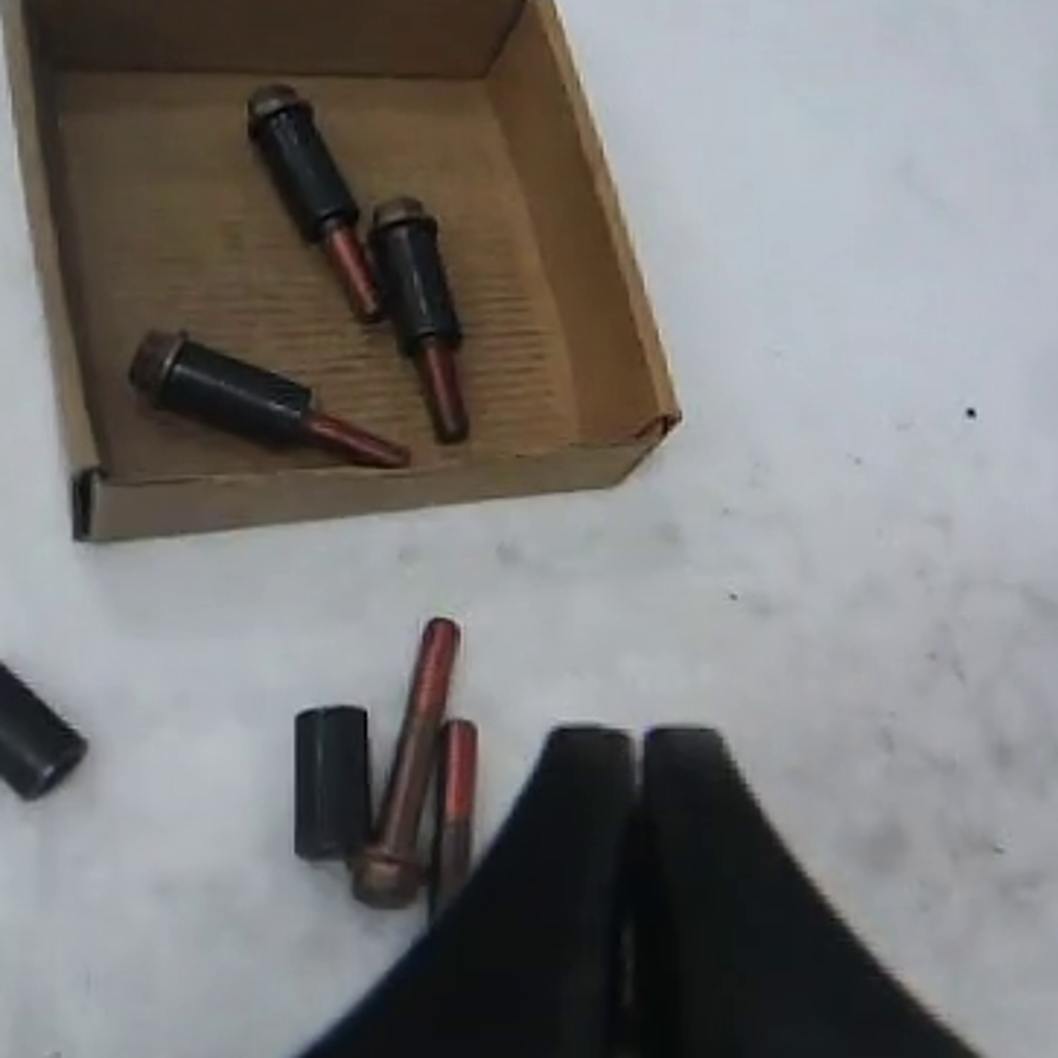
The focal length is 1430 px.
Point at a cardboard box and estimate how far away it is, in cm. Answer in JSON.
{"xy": [435, 74], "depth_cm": 46.0}
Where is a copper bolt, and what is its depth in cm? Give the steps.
Location: (392, 875)
Edges: (379, 904), (458, 627)
Span in pixels = sqrt((458 - 379)^2 + (904 - 627)^2) = 288 px
Real span: about 7.3 cm
Depth = focal length * real span / span in pixels = 1430 * 7.3 / 288 = 36.2 cm
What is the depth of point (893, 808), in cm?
40.5
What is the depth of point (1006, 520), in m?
0.467
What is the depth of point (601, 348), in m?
0.415
